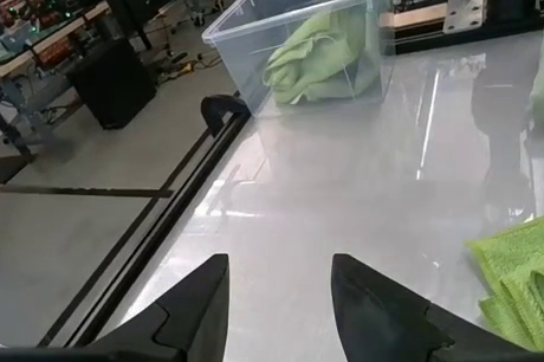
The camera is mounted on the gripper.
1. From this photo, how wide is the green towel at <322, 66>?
Approx. 6.0 in.
